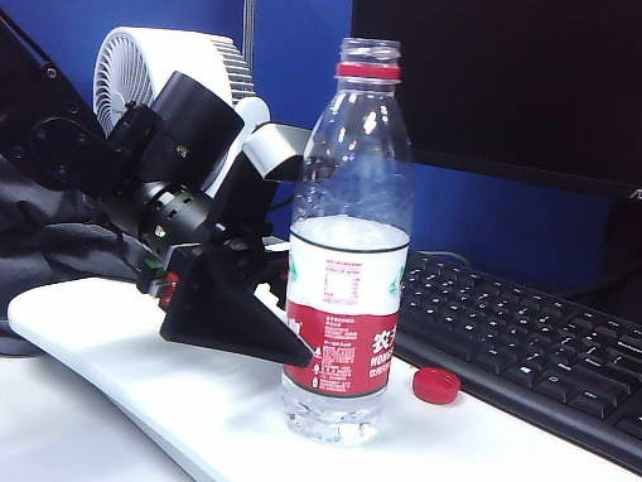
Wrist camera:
- If the image were mistakenly rotated a full 360 degrees, which side of centre would the red cap at x=437, y=385 land on, left or right?
[a] left [b] right
- b
- Would recording the width of the red cap at x=437, y=385 in place of the width of the bottle at x=352, y=207 overestimate or underestimate the true width of the bottle at x=352, y=207?
[a] underestimate [b] overestimate
- a
- Claim one: the bottle at x=352, y=207 is longer than the red cap at x=437, y=385. Claim two: the bottle at x=352, y=207 is shorter than the red cap at x=437, y=385. Which one can be rejected, claim one or claim two?
[a] claim one [b] claim two
- b
